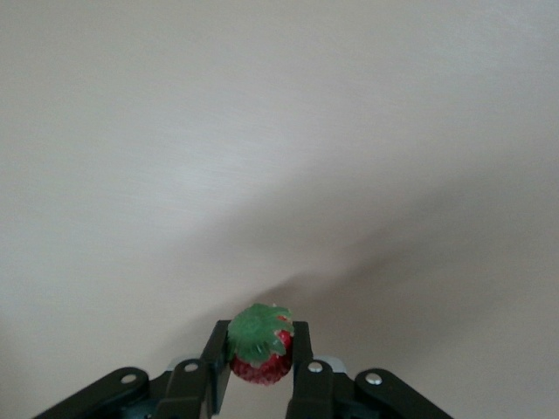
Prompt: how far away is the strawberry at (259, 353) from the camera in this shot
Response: About 139 millimeters.

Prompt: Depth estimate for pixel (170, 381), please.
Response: 109 millimeters or so.

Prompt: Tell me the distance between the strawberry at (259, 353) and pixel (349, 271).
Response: roughly 90 millimeters

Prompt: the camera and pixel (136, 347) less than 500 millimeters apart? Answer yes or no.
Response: Yes

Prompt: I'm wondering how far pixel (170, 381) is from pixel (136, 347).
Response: I get 121 millimeters.

